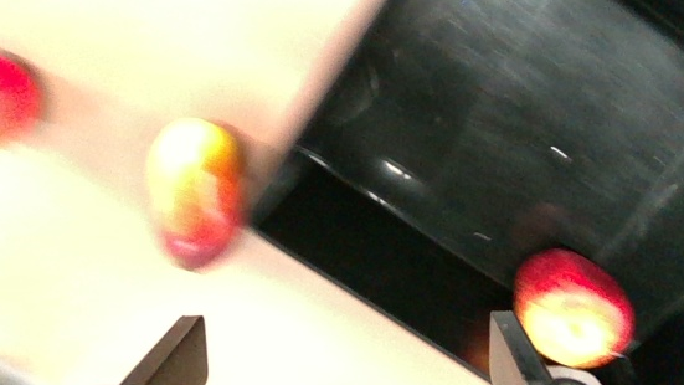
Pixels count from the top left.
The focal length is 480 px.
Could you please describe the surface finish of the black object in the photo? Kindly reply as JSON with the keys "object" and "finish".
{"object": "black object", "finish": "shiny, with bright glints of light"}
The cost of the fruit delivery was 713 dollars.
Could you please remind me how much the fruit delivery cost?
The fruit delivery cost 713 dollars.
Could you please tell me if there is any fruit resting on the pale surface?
Yes, there is fruit resting on the pale surface.
Relative to the gripper's current aim, how far over and up or down is the red-yellow mango @ [195, 191]? No need to be exact.
12 centimetres to the left, 1 centimetre up
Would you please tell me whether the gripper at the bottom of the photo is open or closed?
The gripper is open, with its two fingers apart.
Determine the axial distance between the fingertips and the red-yellow mango @ [195, 191]. No need to be exact.
about 18 centimetres
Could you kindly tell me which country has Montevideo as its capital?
Uruguay
